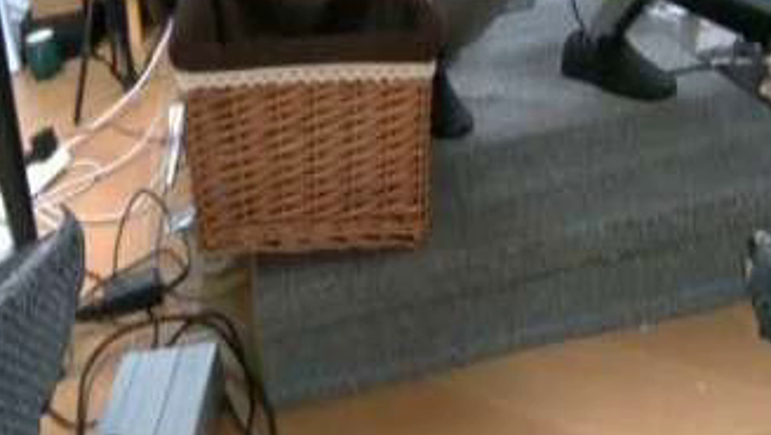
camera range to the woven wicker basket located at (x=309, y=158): 92 cm.
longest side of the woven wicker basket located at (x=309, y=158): 29 cm.
